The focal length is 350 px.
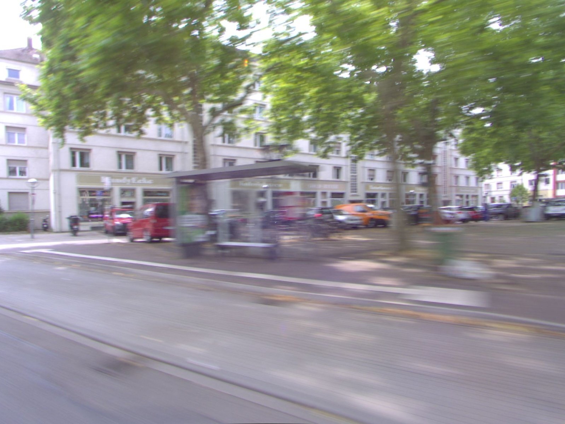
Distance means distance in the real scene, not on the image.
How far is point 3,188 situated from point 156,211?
26535 millimetres

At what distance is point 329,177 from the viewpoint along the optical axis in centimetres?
4377

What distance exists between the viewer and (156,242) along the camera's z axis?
52.1 feet

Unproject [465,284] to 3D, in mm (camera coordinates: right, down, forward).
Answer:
(3345, 1268, 6476)

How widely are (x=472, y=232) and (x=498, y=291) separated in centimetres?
1529

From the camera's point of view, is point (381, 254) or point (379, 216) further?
point (379, 216)

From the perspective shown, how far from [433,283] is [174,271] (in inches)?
229

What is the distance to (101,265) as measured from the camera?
9490 mm

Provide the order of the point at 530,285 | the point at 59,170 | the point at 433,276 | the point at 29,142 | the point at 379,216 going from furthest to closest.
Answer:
the point at 29,142 > the point at 59,170 > the point at 379,216 > the point at 433,276 > the point at 530,285

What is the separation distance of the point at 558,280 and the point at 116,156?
30351 millimetres

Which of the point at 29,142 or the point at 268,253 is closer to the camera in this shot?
the point at 268,253

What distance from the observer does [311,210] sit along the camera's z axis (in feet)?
30.3

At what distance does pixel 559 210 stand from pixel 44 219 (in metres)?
47.5

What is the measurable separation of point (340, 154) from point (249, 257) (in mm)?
36802

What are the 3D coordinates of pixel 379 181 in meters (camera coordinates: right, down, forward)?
(13.58, -4.15, 49.32)

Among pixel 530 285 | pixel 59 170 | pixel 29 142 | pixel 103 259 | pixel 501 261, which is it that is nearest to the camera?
pixel 530 285

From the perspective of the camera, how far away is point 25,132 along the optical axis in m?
32.9

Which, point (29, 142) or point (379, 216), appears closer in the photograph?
point (379, 216)

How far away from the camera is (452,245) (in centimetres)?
659

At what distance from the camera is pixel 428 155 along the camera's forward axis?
950 inches

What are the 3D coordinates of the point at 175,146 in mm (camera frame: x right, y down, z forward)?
(-10062, -5935, 32264)

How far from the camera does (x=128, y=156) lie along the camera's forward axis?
30.4 meters

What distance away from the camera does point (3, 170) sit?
102ft
